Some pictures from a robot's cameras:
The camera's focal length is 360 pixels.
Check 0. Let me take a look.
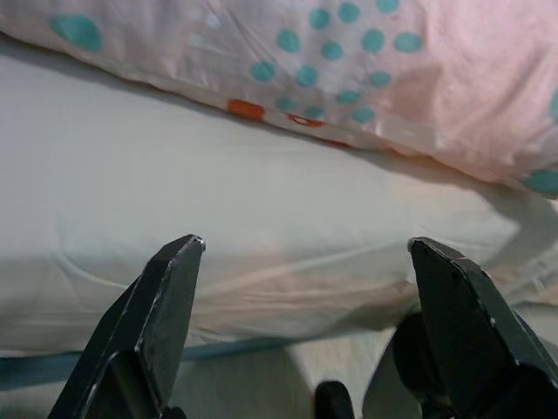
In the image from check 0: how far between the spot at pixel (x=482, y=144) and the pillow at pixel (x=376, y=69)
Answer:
10.4 cm
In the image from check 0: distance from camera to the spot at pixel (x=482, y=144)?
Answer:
26.7 cm
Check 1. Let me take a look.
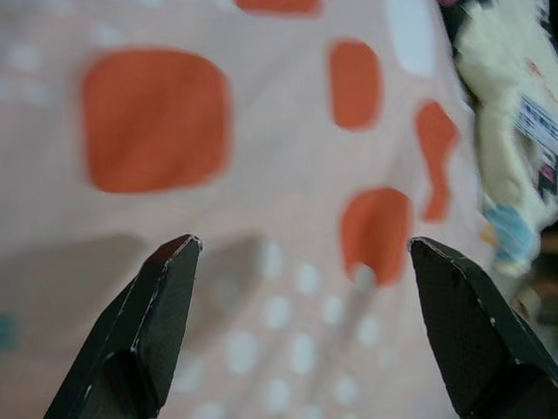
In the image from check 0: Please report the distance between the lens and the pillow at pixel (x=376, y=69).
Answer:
23.8 cm
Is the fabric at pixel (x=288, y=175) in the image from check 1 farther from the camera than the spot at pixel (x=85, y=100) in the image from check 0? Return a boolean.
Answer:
false
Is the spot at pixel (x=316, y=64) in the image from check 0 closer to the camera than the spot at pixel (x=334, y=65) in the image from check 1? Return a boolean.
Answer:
false
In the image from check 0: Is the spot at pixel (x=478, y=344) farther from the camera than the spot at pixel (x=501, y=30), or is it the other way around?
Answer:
the spot at pixel (x=501, y=30)
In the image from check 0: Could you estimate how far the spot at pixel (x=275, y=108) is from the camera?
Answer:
25.5 cm
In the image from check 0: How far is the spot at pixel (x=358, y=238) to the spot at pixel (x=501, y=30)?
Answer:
17.7 cm
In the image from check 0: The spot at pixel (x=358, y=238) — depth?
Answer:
26.8 cm
